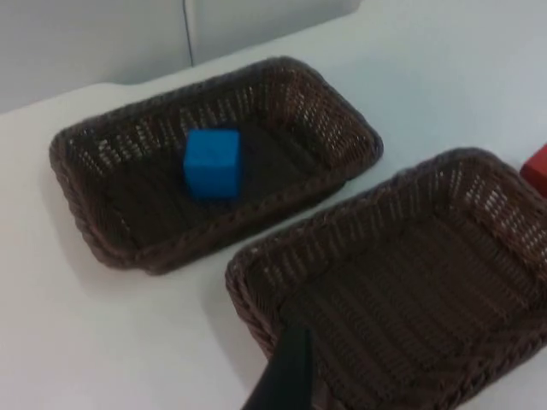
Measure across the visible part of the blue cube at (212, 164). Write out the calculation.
True size: about 7.1 cm
Edges: (212, 129), (212, 200)
Apparent size = 200 - 129 = 71 px
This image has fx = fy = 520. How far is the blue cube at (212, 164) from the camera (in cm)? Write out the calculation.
Distance from the camera = focal length * true size / apparent size = 520 * 7.1 / 71 = 52.0 cm
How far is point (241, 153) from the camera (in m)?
0.580
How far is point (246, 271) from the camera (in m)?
0.434
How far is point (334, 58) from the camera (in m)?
0.720
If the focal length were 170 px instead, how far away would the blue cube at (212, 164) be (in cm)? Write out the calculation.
Distance from the camera = focal length * true size / apparent size = 170 * 7.1 / 71 = 17.0 cm
